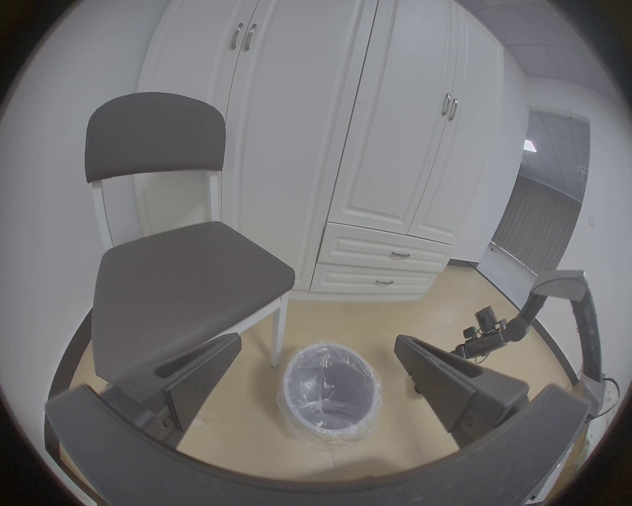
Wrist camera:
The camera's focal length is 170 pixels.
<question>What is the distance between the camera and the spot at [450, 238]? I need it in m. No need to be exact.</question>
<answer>0.80 metres</answer>
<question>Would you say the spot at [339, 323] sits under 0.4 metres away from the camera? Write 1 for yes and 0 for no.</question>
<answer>0</answer>
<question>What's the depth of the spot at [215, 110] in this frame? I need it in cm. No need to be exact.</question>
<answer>35 centimetres</answer>
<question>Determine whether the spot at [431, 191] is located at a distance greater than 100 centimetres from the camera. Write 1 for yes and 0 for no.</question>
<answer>0</answer>
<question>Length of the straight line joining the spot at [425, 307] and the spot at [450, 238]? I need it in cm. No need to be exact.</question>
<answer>50 centimetres</answer>
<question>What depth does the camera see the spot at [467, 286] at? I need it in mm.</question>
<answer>1388 millimetres</answer>
